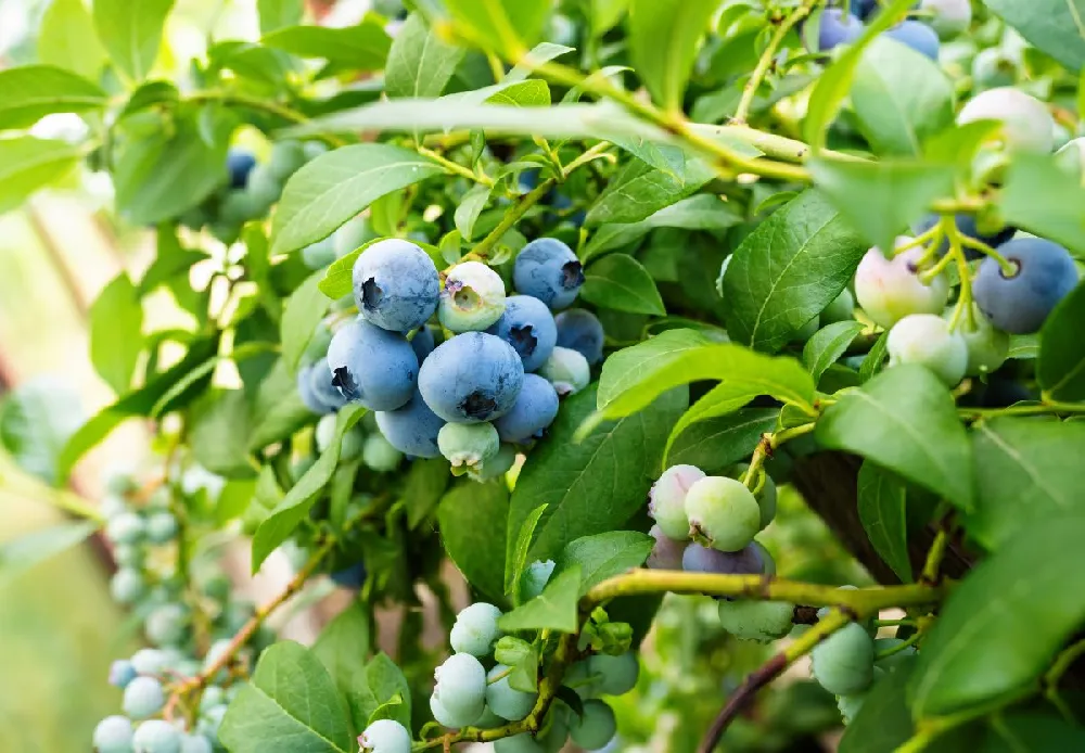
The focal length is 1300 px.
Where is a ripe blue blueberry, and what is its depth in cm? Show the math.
Pixel: (471, 378)
Edge pixels: (419, 390), (523, 367)
Size in pixels = sqrt((523 - 419)^2 + (390 - 367)^2) = 107 px
Physical size ≈ 1.6 cm
Distance = focal length * physical size / size in pixels = 1300 * 1.6 / 107 = 19.4 cm
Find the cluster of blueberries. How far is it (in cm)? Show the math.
Pixel: (470, 359)
Edge pixels: (298, 374), (602, 333)
Size in pixels = sqrt((602 - 298)^2 + (374 - 333)^2) = 307 px
Physical size ≈ 4.7 cm
Distance = focal length * physical size / size in pixels = 1300 * 4.7 / 307 = 19.9 cm
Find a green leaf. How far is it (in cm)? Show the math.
Pixel: (590, 473)
Edge pixels: (506, 560), (684, 391)
Size in pixels = sqrt((684 - 506)^2 + (560 - 391)^2) = 245 px
Physical size ≈ 3.9 cm
Distance = focal length * physical size / size in pixels = 1300 * 3.9 / 245 = 20.7 cm
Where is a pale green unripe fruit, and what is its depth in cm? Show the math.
Pixel: (897, 286)
Edge pixels: (855, 277), (948, 297)
Size in pixels = sqrt((948 - 855)^2 + (297 - 277)^2) = 95 px
Physical size ≈ 1.3 cm
Distance = focal length * physical size / size in pixels = 1300 * 1.3 / 95 = 17.8 cm
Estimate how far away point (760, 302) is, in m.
0.21
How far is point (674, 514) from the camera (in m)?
0.19
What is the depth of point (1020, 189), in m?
0.14
